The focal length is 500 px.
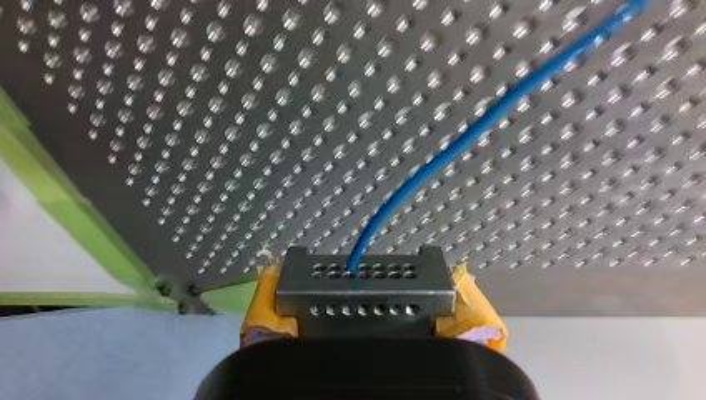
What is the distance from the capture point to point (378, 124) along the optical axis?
267 mm

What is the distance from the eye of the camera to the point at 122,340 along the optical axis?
20.76 inches

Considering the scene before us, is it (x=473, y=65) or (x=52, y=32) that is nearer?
(x=473, y=65)

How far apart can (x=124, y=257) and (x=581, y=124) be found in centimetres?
35.3

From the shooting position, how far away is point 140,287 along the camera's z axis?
1.468 feet

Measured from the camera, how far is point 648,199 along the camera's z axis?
0.908ft

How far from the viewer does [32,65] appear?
276mm

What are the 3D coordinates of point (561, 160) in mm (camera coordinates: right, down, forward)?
(109, -28, 266)

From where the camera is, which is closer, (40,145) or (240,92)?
(240,92)

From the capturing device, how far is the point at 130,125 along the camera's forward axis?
0.979ft

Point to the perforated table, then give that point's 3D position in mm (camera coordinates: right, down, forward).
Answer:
(250, 100), at (-57, -62, 273)

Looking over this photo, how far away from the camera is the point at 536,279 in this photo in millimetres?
346

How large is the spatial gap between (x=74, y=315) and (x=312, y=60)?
0.415 meters

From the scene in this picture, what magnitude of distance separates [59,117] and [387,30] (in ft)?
0.683

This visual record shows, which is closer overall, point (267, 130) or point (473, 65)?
point (473, 65)

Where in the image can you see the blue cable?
(467, 142)

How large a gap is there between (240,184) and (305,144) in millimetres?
60

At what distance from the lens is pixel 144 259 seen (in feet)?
1.341

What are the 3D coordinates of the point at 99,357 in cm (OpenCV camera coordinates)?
(-27.6, 15.4, 54.2)
